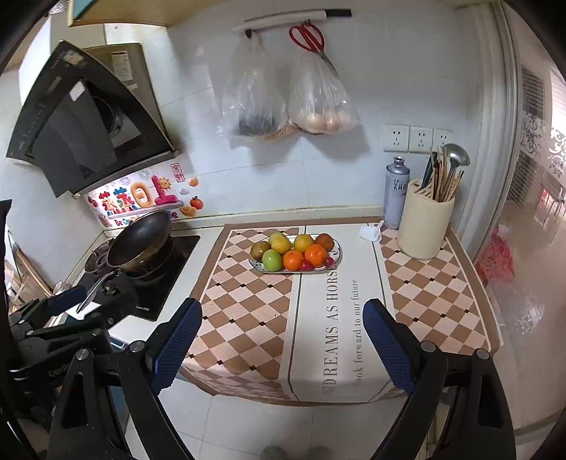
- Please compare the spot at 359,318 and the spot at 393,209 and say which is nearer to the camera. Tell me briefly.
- Looks like the spot at 359,318.
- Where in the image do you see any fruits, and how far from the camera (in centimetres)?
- 295,253, 60.1 centimetres
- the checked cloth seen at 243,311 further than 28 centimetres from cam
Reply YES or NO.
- YES.
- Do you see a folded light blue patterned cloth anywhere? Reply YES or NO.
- NO.
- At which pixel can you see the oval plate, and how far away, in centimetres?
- 336,256, 61.5 centimetres
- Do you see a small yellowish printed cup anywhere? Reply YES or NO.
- NO.
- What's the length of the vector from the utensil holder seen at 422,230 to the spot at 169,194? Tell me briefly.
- Around 92.0 centimetres.
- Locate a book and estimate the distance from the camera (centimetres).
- No book in view, so I can't say.
